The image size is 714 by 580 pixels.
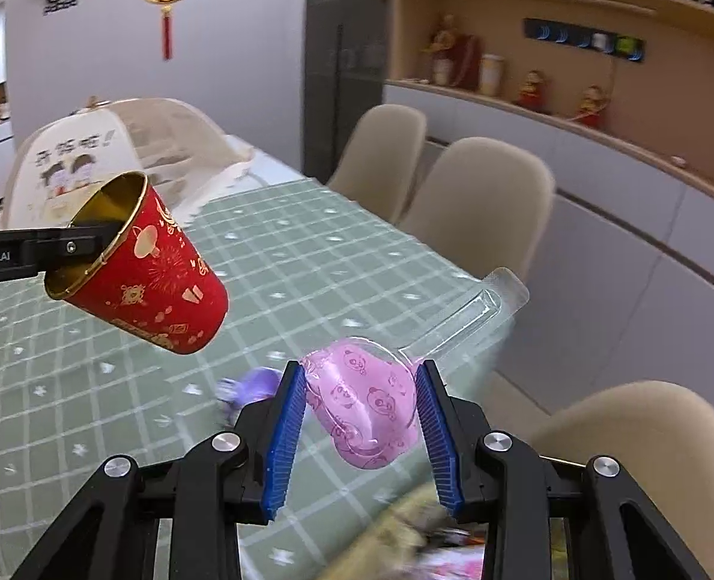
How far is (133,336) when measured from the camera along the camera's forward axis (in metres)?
0.394

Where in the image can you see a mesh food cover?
(77, 165)

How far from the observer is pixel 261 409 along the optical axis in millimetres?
94

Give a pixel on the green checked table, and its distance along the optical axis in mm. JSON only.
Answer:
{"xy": [299, 267], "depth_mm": 537}

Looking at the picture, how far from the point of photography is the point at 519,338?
1.243m

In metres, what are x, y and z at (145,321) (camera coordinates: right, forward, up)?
(-0.097, 0.150, -0.015)

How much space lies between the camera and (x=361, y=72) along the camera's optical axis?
5.136 ft

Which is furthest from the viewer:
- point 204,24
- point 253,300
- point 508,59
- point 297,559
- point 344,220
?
point 204,24

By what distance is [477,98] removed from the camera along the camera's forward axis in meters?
1.100

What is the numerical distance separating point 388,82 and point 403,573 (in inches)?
64.96

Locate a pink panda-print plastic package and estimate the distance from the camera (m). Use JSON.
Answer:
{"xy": [366, 411], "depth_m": 0.125}

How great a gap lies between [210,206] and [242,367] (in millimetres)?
449

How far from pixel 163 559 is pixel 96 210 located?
254 mm

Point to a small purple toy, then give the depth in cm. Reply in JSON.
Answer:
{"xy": [251, 387], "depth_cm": 31.2}

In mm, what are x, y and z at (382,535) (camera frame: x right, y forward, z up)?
(16, 201, -158)

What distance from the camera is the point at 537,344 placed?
118.1 centimetres

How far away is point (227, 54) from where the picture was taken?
5.653 feet

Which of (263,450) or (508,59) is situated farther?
(508,59)

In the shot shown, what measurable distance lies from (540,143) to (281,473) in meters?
1.152

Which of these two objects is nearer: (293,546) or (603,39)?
(293,546)

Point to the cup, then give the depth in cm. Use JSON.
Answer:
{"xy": [149, 279], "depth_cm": 13.8}

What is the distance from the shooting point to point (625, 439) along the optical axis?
262 millimetres
